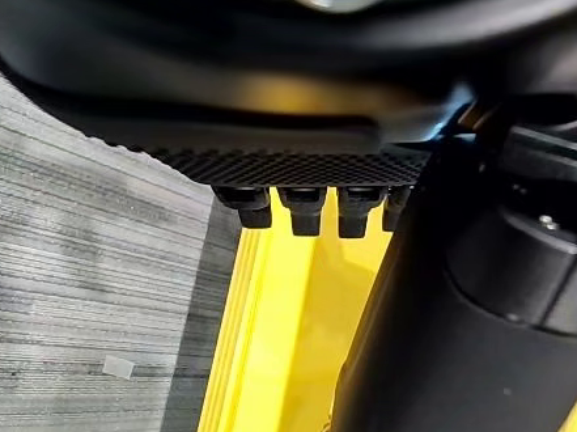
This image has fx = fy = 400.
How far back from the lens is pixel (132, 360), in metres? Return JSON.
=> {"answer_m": 0.556}
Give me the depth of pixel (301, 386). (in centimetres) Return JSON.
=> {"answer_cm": 50.7}
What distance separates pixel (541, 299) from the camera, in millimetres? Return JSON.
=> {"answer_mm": 56}
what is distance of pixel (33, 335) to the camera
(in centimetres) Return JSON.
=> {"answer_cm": 49.9}
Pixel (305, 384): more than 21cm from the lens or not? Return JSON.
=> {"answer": true}
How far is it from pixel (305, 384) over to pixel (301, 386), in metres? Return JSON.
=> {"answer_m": 0.007}
